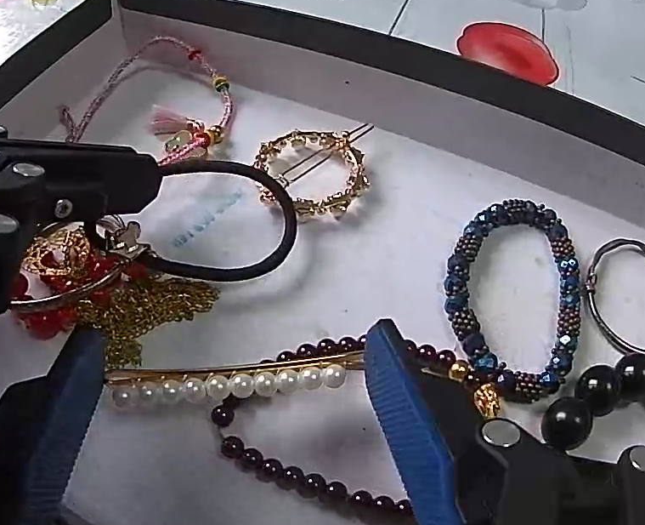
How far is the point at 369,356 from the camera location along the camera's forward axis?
12.1 centimetres

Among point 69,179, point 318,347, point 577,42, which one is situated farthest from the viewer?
point 577,42

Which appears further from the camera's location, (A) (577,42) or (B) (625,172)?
(A) (577,42)

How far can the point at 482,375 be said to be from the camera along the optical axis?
0.444ft

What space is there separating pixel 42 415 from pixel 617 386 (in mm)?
140

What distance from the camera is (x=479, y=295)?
0.16 m

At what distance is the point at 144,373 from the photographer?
0.14 metres

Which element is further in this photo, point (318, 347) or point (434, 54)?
point (434, 54)

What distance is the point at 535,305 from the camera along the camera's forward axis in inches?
6.13

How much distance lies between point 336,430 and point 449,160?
10.6 cm

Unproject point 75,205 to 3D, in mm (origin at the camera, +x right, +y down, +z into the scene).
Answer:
(-61, -14, 119)

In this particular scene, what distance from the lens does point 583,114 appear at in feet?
0.51

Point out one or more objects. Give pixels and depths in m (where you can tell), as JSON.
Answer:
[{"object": "gold chain", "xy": [144, 311]}, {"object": "thin metal ring", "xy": [641, 299]}, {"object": "shallow dark-rimmed box", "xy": [407, 48], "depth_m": 0.166}, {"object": "gold crown clip", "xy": [314, 175], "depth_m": 0.179}, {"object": "blue beaded bracelet", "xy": [513, 299]}, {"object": "black hair tie", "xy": [280, 235]}]

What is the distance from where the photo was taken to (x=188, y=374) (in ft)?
0.45

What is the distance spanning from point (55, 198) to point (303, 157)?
0.09m

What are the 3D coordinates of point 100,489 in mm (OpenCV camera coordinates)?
(-54, 60, 117)

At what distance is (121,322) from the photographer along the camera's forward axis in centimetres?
14.1

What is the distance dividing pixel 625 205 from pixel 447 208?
0.235 feet
